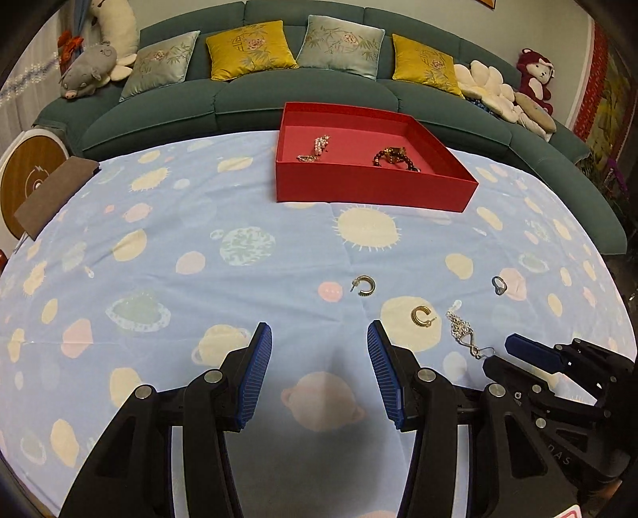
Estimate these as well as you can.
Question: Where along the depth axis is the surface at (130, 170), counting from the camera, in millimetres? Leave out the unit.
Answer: 299

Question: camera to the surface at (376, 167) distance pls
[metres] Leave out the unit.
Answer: 0.229

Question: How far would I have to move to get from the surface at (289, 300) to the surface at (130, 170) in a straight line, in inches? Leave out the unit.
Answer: 14.5

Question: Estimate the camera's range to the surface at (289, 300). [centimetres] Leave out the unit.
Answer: 18.8

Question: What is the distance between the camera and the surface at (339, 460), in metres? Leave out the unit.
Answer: 0.118

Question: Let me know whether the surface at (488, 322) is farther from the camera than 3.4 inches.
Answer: Yes.

